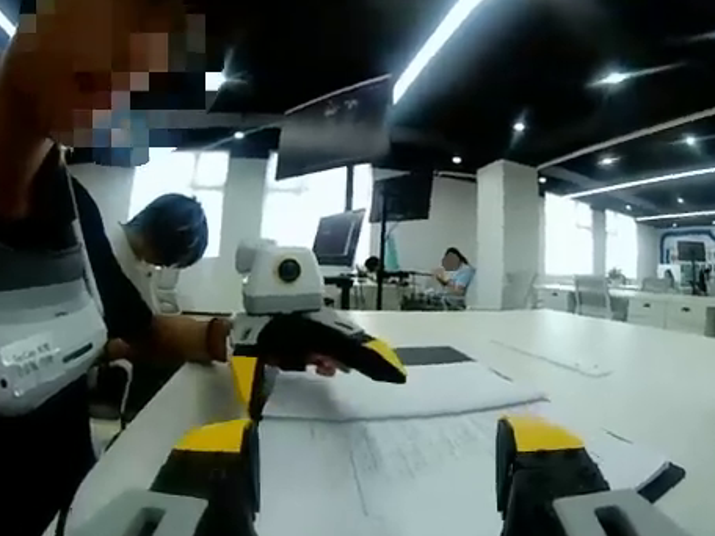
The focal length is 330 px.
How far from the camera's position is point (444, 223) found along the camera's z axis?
207.81 inches

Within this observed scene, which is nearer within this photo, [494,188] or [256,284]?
[256,284]

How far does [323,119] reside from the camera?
127.0 centimetres

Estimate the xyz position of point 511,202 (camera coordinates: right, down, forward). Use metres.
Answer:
(2.214, -0.946, 4.357)

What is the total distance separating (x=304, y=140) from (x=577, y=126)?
147.30 inches

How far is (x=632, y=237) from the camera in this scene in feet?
16.603

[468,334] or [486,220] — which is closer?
[468,334]

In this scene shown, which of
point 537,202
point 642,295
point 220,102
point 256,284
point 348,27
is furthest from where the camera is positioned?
point 537,202

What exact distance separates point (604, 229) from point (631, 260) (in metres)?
0.984

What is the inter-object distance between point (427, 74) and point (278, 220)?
2.996 metres

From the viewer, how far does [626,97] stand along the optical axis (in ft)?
7.712

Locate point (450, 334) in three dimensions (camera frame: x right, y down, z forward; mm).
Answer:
(213, 153, 730)

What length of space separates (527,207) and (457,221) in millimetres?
1253

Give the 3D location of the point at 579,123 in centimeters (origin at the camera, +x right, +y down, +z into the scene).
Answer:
(272.7, -182.6, 316.1)

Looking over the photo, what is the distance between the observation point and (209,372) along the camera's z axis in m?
0.398

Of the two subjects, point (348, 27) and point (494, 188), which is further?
point (494, 188)

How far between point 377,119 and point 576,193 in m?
5.495

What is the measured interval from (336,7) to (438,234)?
384.8 centimetres

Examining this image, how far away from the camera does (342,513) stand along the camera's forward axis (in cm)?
15.4

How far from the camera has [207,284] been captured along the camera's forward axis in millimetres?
4577

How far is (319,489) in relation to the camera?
0.577ft

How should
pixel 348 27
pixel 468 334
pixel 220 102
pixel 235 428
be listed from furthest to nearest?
pixel 220 102 > pixel 348 27 > pixel 468 334 > pixel 235 428

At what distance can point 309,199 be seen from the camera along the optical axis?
498.8 cm
